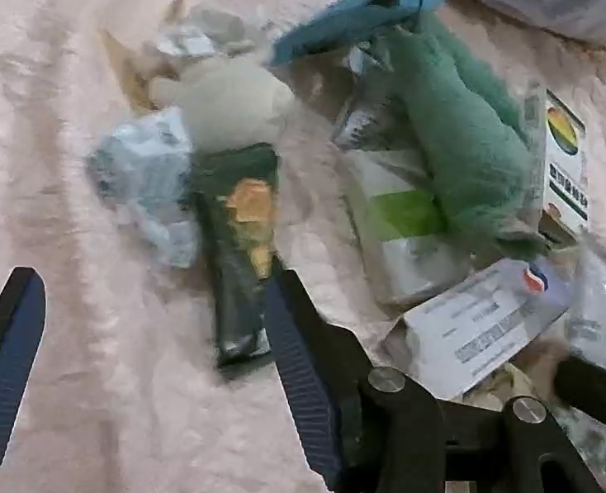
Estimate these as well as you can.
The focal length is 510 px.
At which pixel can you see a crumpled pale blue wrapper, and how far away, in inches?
(148, 174), 7 inches
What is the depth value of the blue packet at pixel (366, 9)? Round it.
9 inches
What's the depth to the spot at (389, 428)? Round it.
3 inches
